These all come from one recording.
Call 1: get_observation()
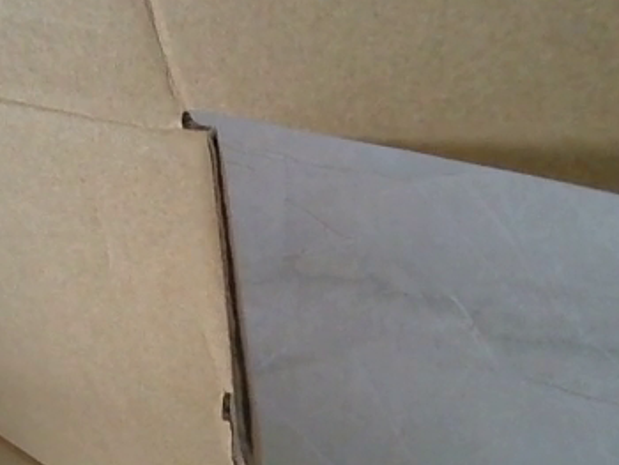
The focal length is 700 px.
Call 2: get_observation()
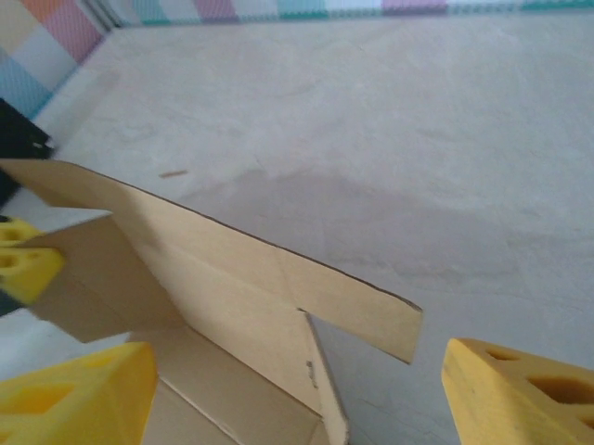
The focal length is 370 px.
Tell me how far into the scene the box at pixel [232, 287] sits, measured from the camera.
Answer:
21.2 cm
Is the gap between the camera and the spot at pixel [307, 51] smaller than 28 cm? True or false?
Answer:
false
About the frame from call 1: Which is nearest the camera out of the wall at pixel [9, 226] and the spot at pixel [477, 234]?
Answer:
the wall at pixel [9, 226]
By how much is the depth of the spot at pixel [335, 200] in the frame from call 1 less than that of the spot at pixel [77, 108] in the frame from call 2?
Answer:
39.7 cm
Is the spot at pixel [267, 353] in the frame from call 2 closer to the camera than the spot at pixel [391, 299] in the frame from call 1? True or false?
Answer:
false
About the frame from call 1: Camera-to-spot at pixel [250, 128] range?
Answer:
26.2 cm
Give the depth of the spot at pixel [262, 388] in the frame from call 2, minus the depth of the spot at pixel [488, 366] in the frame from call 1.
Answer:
9.5 cm
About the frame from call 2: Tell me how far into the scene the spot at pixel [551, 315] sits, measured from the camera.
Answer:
25.8 cm
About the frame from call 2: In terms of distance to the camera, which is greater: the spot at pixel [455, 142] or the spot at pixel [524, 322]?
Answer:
the spot at pixel [455, 142]
